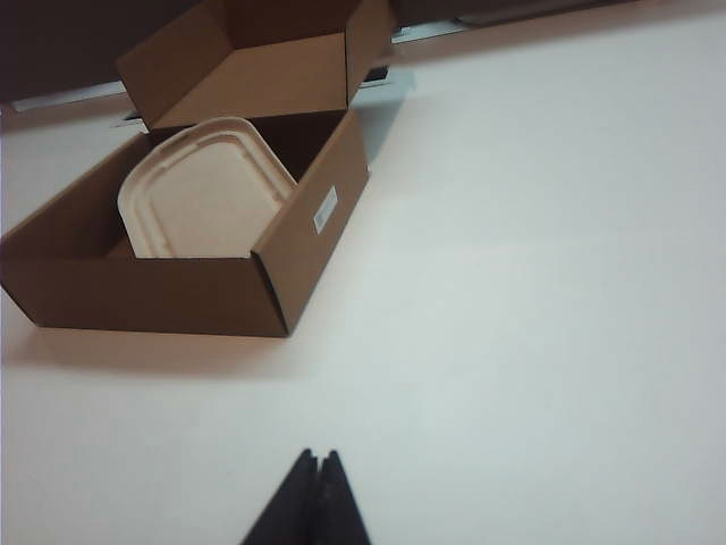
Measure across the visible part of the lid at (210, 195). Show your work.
Real size ≈ 12.3 cm
Edges: (135, 252), (270, 150)
Size in the image = √((270 − 135)² + (252 − 150)²) = 169 px
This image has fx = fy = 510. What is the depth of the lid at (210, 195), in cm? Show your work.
Depth = focal length × real size ÷ size in the image = 510 × 12.3 ÷ 169 = 37.1 cm
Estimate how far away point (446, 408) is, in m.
0.244
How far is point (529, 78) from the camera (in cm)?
52.7
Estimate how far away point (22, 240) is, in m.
0.354
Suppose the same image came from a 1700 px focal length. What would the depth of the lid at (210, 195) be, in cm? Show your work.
Depth = focal length × real size ÷ size in the image = 1700 × 12.3 ÷ 169 = 123.7 cm
